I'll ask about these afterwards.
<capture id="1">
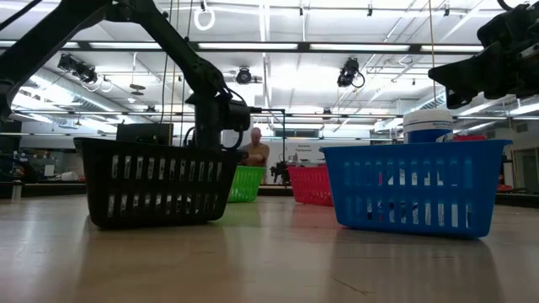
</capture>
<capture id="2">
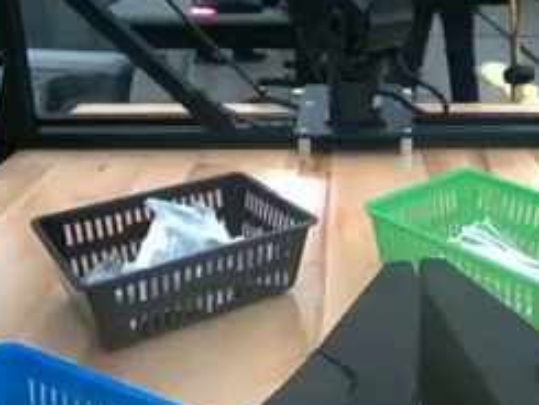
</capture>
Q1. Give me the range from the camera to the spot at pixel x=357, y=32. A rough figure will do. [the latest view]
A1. Depth: 69 cm.

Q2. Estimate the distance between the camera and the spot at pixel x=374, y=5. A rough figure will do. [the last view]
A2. Its depth is about 67 cm.

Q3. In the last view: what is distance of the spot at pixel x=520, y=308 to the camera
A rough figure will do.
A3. 39 cm from the camera.

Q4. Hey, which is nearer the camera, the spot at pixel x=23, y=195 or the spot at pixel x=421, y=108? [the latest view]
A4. The spot at pixel x=23, y=195 is in front.

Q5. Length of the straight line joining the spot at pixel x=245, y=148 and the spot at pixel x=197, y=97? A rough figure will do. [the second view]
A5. I'd say 8 cm.

